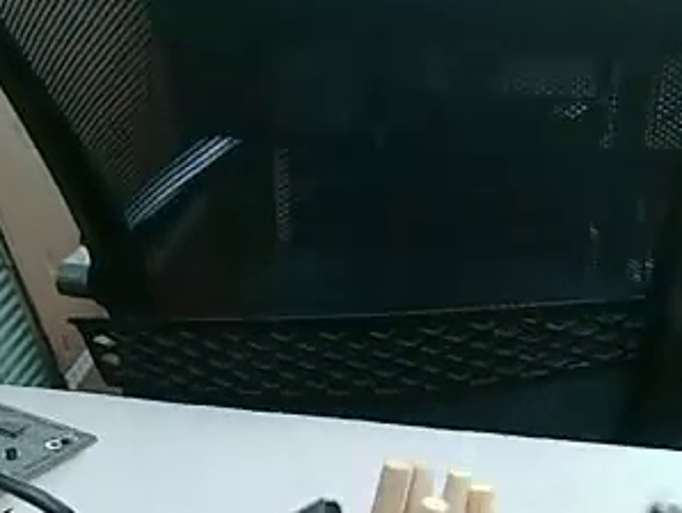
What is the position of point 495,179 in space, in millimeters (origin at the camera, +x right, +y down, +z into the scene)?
(85, -42, 573)

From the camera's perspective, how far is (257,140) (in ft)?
1.931

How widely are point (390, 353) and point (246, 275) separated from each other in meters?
0.110

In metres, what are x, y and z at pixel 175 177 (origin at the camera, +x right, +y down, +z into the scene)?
(-0.099, -0.046, 0.636)

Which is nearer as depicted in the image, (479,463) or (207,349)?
(479,463)

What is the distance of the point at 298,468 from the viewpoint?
1.479 ft

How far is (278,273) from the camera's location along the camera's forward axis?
0.673 meters

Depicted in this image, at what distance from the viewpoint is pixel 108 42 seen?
56.0 cm

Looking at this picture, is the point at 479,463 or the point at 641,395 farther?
the point at 641,395

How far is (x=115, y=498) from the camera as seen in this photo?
1.455 ft

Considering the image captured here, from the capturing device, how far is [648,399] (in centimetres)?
70.3

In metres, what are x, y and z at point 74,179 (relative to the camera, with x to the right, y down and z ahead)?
(-0.167, -0.047, 0.675)

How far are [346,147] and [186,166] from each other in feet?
0.372

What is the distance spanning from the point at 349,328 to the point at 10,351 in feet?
2.569

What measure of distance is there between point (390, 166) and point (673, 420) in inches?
11.72

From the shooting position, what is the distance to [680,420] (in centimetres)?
70.8

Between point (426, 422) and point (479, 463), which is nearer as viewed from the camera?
point (479, 463)

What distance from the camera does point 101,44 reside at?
563 millimetres

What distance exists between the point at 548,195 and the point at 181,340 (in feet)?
0.905

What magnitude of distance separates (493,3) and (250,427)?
0.215m

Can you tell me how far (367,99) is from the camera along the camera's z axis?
52.3cm
